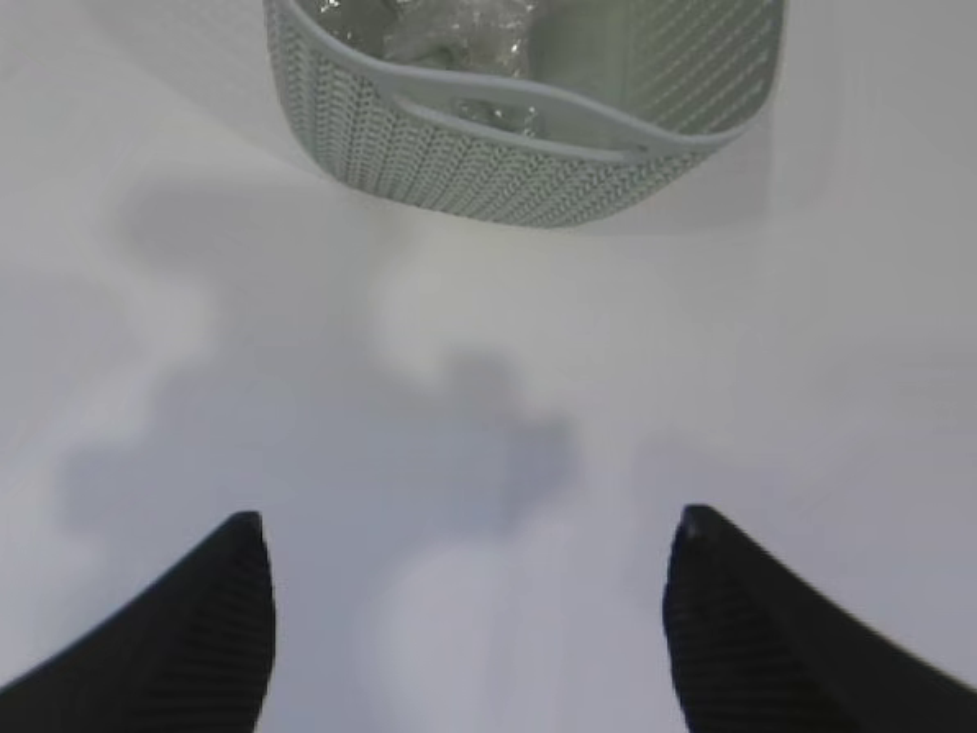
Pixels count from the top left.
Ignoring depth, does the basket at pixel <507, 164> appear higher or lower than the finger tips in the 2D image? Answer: higher
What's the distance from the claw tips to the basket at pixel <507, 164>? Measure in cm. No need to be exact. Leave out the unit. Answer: 14
